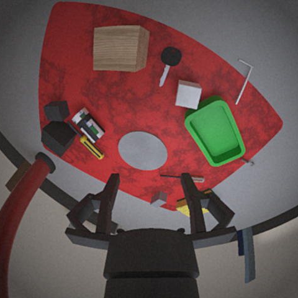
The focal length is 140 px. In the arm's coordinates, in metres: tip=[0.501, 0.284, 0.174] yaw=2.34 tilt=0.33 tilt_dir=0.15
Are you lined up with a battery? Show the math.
Battery: at (88, 124)
Going straight down, the gripper lands at: (162, 127)
Gap right in the picture ≈ -0.125 m
Gap up in the picture ≈ 0.011 m
Picture right, in the arm's axes = (cos(yaw), sin(yaw)) = (cos(2.34), sin(2.34)) = (-0.696, 0.718)
Picture up, in the arm's axes = (-sin(yaw), cos(yaw)) = (-0.718, -0.696)
Move = gap right · picture right + gap up · picture up = -0.125 · (-0.696, 0.718) + 0.011 · (-0.718, -0.696) = (0.079, -0.097) m
Target = tip + move = (0.501, 0.284) + (0.079, -0.097) = (0.580, 0.187) m
Length of the move = √(0.079² + (-0.097)²) = 0.125 m
Lined up (within 0.02 m)? 0.125 ≥ 0.02, so no
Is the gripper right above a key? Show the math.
Key: at (169, 60)
Going straight down, the gripper lands at: (162, 127)
Gap right in the picture ≈ 0.007 m
Gap up in the picture ≈ 0.111 m
Picture right, in the arm's axes = (cos(yaw), sin(yaw)) = (cos(2.34), sin(2.34)) = (-0.696, 0.718)
Picture up, in the arm's axes = (-sin(yaw), cos(yaw)) = (-0.718, -0.696)
Move = gap right · picture right + gap up · picture up = 0.007 · (-0.696, 0.718) + 0.111 · (-0.718, -0.696) = (-0.085, -0.072) m
Target = tip + move = (0.501, 0.284) + (-0.085, -0.072) = (0.416, 0.212) m
Length of the move = √((-0.085)² + (-0.072)²) = 0.111 m
Lined up (within 0.02 m)? 0.111 ≥ 0.02, so no
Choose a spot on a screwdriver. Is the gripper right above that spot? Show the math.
Screwdriver: at (194, 177)
Going straight down, the gripper lands at: (162, 127)
Gap right in the picture ≈ 0.077 m
Gap up in the picture ≈ -0.107 m
Picture right, in the arm's axes = (cos(yaw), sin(yaw)) = (cos(2.34), sin(2.34)) = (-0.696, 0.718)
Picture up, in the arm's axes = (-sin(yaw), cos(yaw)) = (-0.718, -0.696)
Move = gap right · picture right + gap up · picture up = 0.077 · (-0.696, 0.718) + (-0.107) · (-0.718, -0.696) = (0.023, 0.130) m
Target = tip + move = (0.501, 0.284) + (0.023, 0.130) = (0.524, 0.414) m
Length of the move = √(0.023² + 0.130²) = 0.132 m
Lined up (within 0.02 m)? 0.132 ≥ 0.02, so no
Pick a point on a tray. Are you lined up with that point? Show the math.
Tray: at (215, 131)
Going straight down, the gripper lands at: (162, 127)
Gap right in the picture ≈ 0.090 m
Gap up in the picture ≈ 0.007 m (as if seen from straight overhead; perspective puts the point's pixel below the landing spot)
Picture right, in the arm's axes = (cos(yaw), sin(yaw)) = (cos(2.34), sin(2.34)) = (-0.696, 0.718)
Picture up, in the arm's axes = (-sin(yaw), cos(yaw)) = (-0.718, -0.696)
Move = gap right · picture right + gap up · picture up = 0.090 · (-0.696, 0.718) + 0.007 · (-0.718, -0.696) = (-0.068, 0.060) m
Target = tip + move = (0.501, 0.284) + (-0.068, 0.060) = (0.433, 0.344) m
Length of the move = √((-0.068)² + 0.060²) = 0.091 m
Lined up (within 0.02 m)? 0.091 ≥ 0.02, so no
